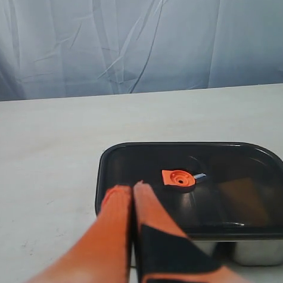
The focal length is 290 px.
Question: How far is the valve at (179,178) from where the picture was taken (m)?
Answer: 0.34

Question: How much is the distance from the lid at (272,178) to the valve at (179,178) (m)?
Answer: 0.12

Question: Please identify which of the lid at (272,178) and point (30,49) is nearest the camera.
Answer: lid at (272,178)

